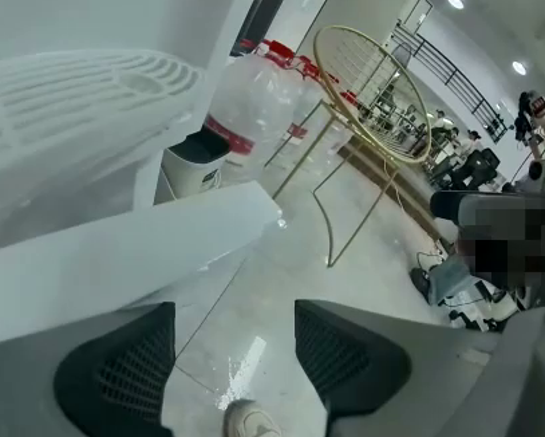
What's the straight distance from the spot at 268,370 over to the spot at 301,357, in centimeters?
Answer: approximately 46.1cm
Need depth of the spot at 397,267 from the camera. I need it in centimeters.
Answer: approximately 115.3cm
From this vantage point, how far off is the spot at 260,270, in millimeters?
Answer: approximately 617mm
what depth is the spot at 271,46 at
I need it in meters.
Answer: approximately 0.465m
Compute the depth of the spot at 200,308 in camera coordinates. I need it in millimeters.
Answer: approximately 444mm
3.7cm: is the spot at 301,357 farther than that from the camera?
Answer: yes
